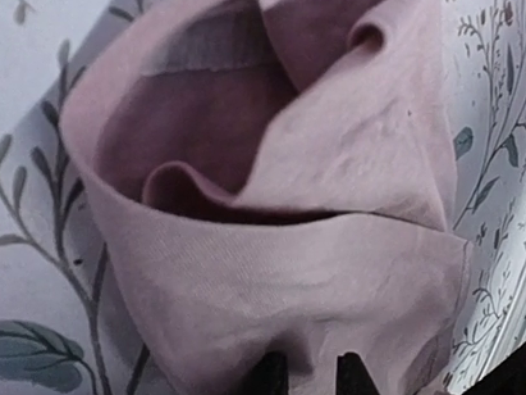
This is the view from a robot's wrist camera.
(1) Required end-effector translation to the pink fabric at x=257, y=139, in mm? Roughly is fine.
Solution: Left: 9 mm, up: 57 mm, forward: 5 mm
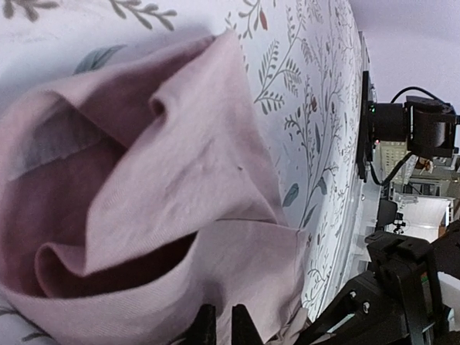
(2) Required end-effector translation to the pink fabric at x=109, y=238, in mm? Roughly is fine.
Solution: Left: 27 mm, up: 50 mm, back: 16 mm
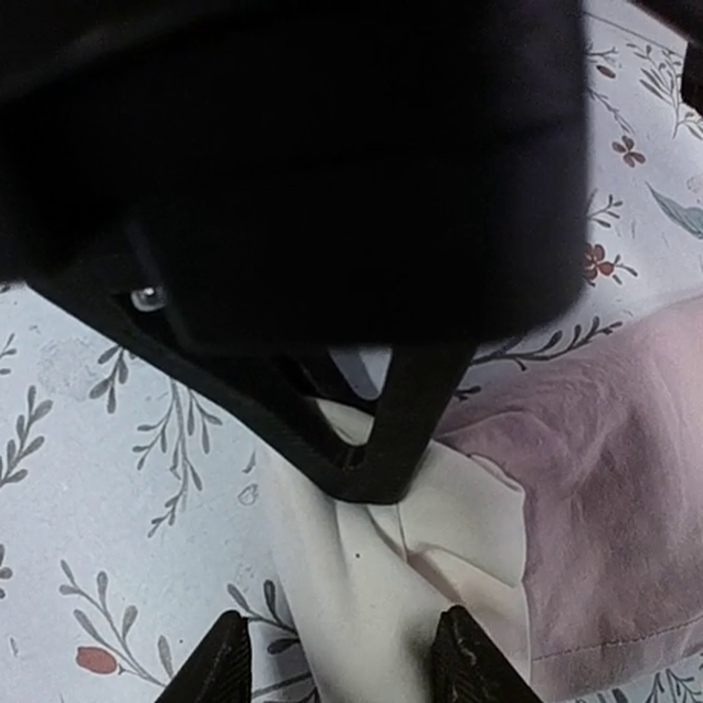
(3) Required end-effector translation to the pink fabric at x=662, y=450, in mm? Roughly is fine.
Solution: Right: 77 mm, up: 22 mm, forward: 26 mm
